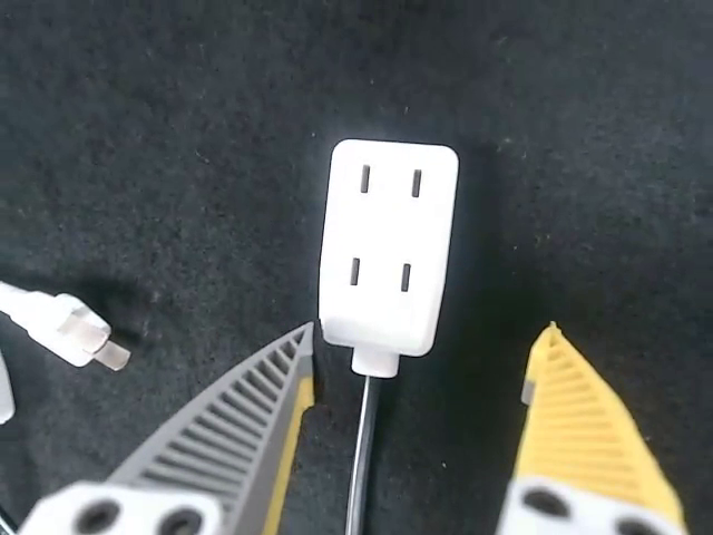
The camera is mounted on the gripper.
[INFO] line length the loose white plug at pixel <78, 336> to the white outlet socket at pixel <389, 256>: 0.092 m
[INFO] lens-to-point at <231, 23> distance: 0.151 m
[INFO] the loose white plug at pixel <78, 336> distance from lens: 0.143 m
